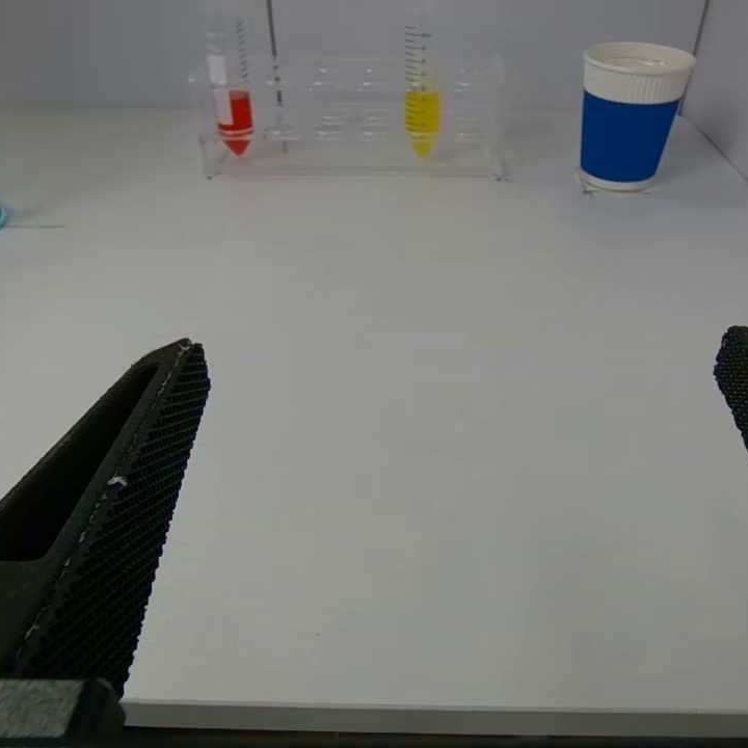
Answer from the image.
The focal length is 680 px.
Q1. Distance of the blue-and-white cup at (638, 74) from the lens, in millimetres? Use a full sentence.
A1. The distance from the camera to the blue-and-white cup at (638, 74) is 455 millimetres.

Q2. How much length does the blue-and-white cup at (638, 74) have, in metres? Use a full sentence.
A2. The estimate for the length of the blue-and-white cup at (638, 74) is 0.109 metres.

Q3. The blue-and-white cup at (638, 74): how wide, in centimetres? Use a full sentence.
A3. The estimated width of the blue-and-white cup at (638, 74) is 6.3 centimetres.

